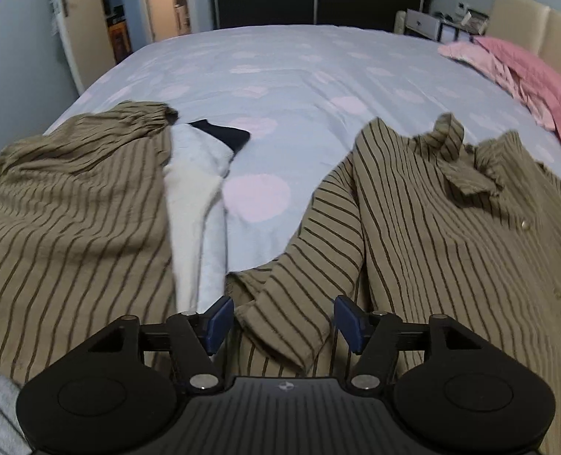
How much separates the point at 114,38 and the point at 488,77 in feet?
11.848

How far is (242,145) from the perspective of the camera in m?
0.350

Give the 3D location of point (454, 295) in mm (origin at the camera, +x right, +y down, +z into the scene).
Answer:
(148, 58, 195)

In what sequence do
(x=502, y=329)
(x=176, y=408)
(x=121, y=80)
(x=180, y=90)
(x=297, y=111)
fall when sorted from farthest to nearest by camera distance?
(x=121, y=80), (x=180, y=90), (x=297, y=111), (x=502, y=329), (x=176, y=408)

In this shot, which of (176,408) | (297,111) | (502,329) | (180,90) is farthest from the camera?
(180,90)

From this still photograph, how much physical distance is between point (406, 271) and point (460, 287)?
58mm

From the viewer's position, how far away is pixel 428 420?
40 mm

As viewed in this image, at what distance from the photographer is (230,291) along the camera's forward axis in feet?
0.625

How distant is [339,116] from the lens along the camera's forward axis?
0.408 meters

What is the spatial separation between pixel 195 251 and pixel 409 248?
176mm

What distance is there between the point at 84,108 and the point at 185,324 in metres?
0.740

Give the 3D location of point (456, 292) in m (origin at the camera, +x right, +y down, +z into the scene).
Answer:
(0.151, 0.055, 0.196)

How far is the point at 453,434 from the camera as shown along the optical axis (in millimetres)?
34

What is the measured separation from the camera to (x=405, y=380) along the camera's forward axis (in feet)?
0.178

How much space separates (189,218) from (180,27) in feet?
12.644

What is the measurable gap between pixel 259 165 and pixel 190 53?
69.4 cm

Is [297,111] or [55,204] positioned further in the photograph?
[297,111]

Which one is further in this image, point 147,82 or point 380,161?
point 147,82

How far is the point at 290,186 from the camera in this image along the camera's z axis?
0.295m

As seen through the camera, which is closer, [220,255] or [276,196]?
[220,255]

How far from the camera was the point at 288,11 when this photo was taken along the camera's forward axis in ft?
5.271

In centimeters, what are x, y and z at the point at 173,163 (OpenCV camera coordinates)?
(-10.7, -6.4, 25.4)

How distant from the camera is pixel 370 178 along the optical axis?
0.261 meters
